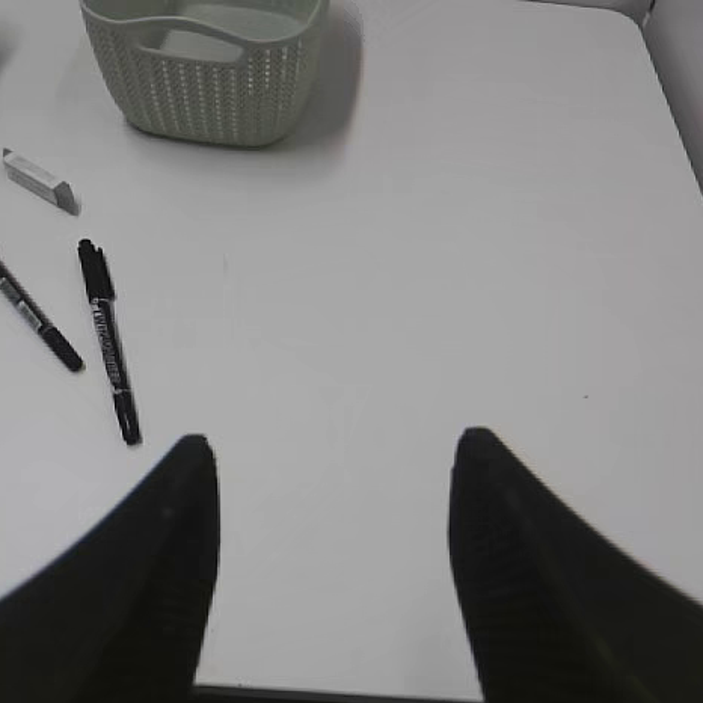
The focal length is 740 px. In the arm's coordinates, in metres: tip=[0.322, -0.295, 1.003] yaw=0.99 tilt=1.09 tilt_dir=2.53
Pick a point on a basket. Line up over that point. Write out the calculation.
Basket: pixel (205, 62)
Where the gripper would land: below the image
Error right in the image ≈ -0.066 m
Error up in the image ≈ 0.348 m
Image right, in the arm's axes = (cos(yaw), sin(yaw)) = (cos(0.99), sin(0.99)) = (0.549, 0.836)
Image up, in the arm's axes = (-sin(yaw), cos(yaw)) = (-0.836, 0.549)
Move = error right * image right + error up * image up = -0.066 * (0.549, 0.836) + 0.348 * (-0.836, 0.549) = (-0.327, 0.136) m
Goal = tip + move = (0.322, -0.295) + (-0.327, 0.136) = (-0.005, -0.159) m
Length of the move = sqrt((-0.327)^2 + 0.136^2) = 0.354 m
Lined up before the move (within 0.02 m)? 0.354 >= 0.02, so no
